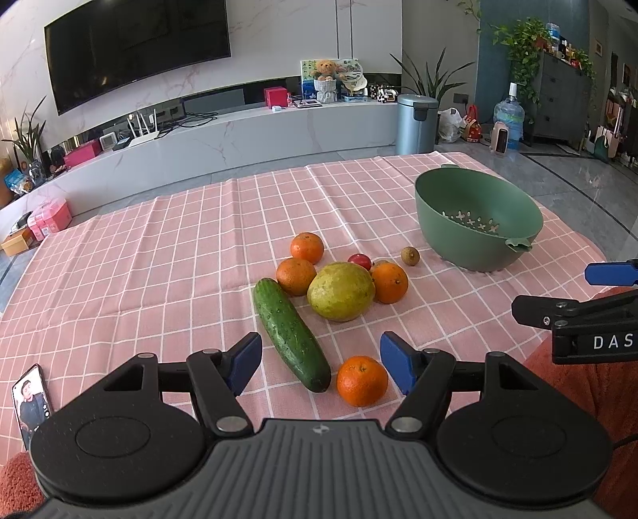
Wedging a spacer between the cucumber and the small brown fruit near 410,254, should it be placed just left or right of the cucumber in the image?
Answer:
right
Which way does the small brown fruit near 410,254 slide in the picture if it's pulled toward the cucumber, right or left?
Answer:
left
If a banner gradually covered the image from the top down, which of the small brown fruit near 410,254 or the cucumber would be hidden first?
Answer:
the small brown fruit
